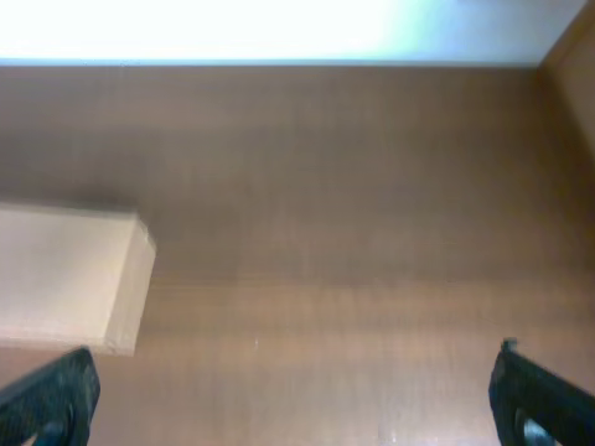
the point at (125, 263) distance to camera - 424 mm
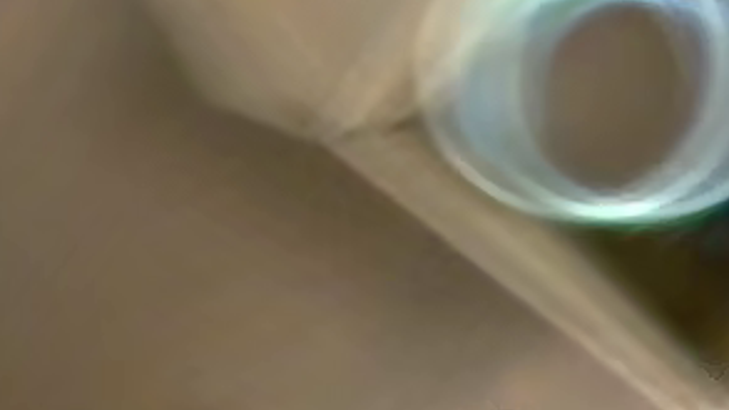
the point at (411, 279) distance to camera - 356 mm
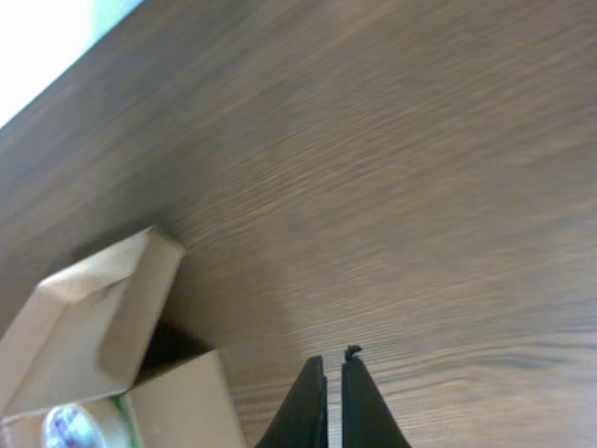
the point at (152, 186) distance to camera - 437 mm
